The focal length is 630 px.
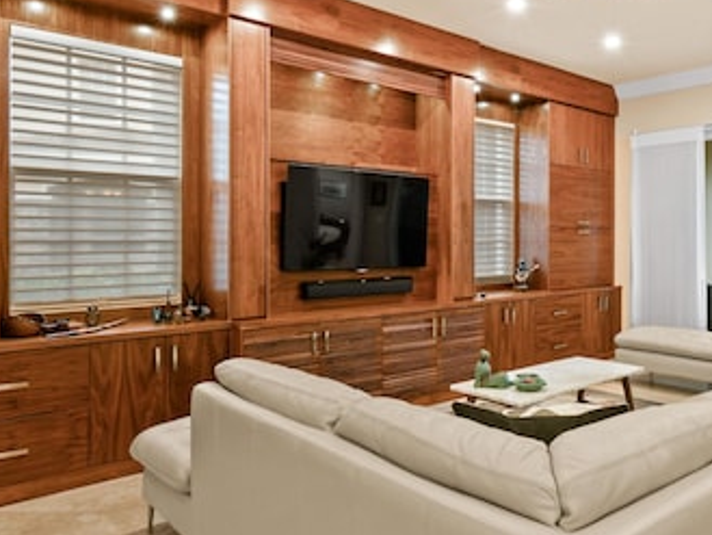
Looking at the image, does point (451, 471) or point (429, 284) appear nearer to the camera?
point (451, 471)

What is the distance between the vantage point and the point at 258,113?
3.92m

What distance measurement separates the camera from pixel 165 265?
4.07 meters

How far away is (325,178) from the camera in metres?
4.47

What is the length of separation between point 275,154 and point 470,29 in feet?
5.87

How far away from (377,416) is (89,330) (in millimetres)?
2472

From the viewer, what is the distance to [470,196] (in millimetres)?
5032

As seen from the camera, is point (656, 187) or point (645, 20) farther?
point (656, 187)

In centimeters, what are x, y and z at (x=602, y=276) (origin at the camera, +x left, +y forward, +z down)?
(-254, 615, 9)

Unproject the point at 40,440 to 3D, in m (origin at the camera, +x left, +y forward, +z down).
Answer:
(1.48, 3.33, 0.83)

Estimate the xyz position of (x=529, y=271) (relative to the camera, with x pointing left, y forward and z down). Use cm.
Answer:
(-164, 572, 4)

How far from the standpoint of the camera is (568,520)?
1.09 m

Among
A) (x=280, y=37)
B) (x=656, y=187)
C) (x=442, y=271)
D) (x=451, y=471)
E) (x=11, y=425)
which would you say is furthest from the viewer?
(x=656, y=187)

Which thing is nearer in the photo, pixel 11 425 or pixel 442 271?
pixel 11 425

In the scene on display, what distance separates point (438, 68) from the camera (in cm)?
479

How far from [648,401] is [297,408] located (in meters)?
3.62

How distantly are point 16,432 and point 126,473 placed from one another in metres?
0.58

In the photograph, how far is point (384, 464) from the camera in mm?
1469

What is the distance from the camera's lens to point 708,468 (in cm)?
130

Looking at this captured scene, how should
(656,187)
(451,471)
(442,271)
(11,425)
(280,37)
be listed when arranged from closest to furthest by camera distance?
(451,471), (11,425), (280,37), (442,271), (656,187)

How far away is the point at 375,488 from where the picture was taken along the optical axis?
4.59ft

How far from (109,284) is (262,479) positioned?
238cm

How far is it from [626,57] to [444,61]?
70.7 inches
